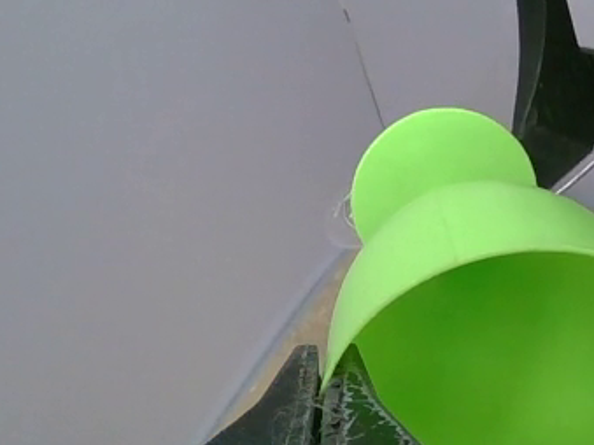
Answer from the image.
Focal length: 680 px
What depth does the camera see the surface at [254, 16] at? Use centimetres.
The camera is 82.3 centimetres from the surface at [254, 16].
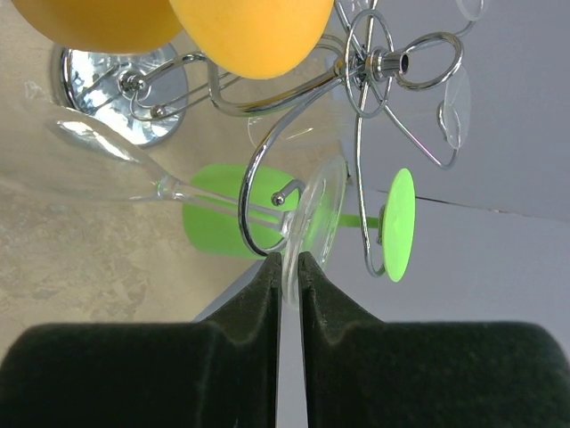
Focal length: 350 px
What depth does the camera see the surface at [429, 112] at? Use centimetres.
The camera is 60.9 centimetres from the surface at [429, 112].
